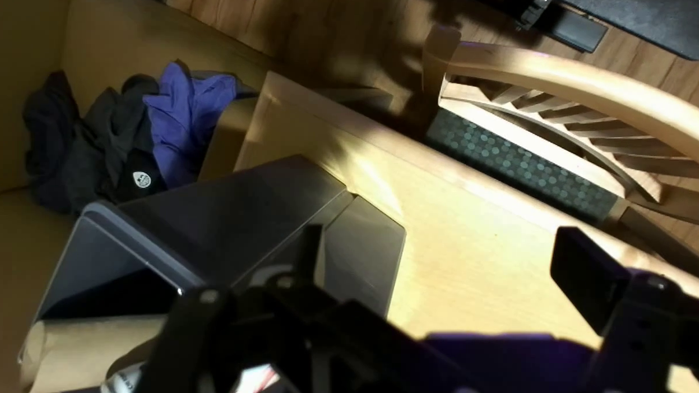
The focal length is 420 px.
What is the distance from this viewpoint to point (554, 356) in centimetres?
8.9

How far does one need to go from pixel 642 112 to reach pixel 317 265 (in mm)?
398

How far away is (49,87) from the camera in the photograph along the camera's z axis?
1.018m

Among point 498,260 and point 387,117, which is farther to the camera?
point 387,117

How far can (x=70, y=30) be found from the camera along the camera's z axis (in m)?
1.013

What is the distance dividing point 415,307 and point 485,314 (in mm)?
99

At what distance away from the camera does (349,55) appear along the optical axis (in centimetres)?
134.5

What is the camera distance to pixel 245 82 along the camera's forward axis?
36.65 inches

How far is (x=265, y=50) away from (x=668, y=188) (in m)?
1.189

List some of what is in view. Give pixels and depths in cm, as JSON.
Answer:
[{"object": "tan padded seat", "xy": [141, 18], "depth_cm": 97.7}, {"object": "wooden chair", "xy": [592, 77], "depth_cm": 39.0}]

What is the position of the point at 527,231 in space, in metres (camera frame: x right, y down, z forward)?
(0.233, 0.046, 0.552)

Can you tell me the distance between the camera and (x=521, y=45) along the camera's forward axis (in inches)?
48.32

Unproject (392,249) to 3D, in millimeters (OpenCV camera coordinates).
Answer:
(51, 63, 503)

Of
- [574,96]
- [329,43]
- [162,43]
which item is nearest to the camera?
[574,96]

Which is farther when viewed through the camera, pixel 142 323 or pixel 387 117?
pixel 387 117

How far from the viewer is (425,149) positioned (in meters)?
0.569

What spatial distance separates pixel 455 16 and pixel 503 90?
732 millimetres

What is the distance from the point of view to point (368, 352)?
82mm
